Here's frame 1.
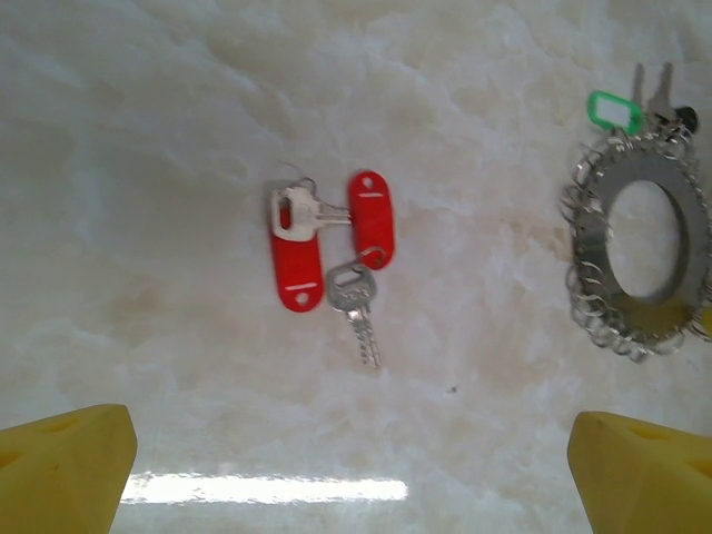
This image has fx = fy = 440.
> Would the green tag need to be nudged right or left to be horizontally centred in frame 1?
Left
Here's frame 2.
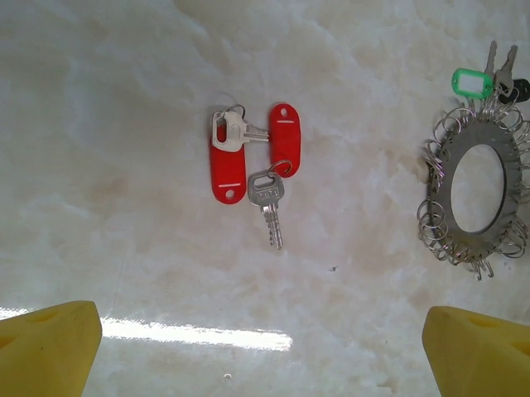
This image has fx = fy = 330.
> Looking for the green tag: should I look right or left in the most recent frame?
Right
